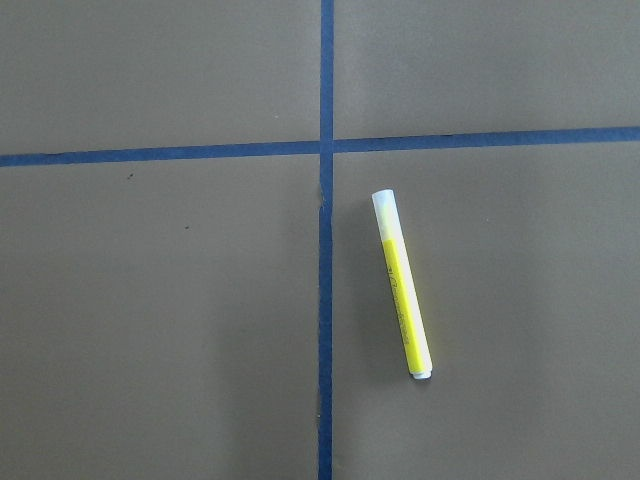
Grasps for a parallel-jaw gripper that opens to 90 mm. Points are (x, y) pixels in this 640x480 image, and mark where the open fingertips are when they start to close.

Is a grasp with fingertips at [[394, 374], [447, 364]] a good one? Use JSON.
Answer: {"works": false, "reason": "off_balance"}

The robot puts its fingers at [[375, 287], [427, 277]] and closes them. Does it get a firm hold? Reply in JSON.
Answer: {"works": true}

